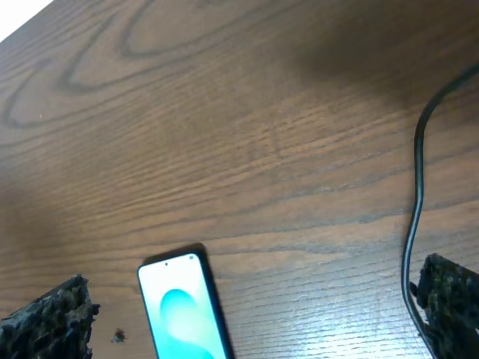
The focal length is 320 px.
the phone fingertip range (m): 0.21
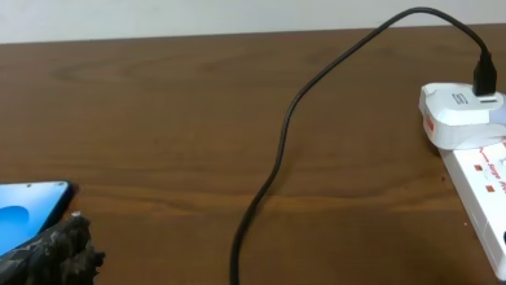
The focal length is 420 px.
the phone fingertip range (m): 0.33
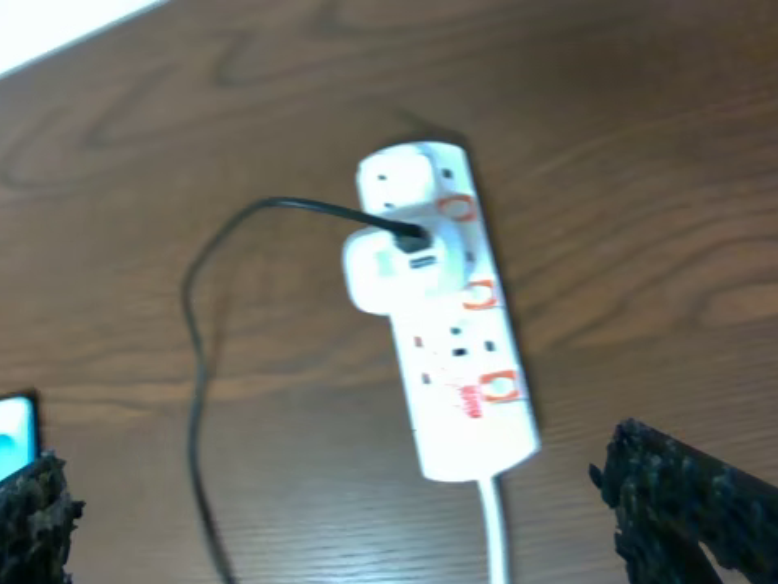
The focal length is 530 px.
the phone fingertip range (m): 0.45
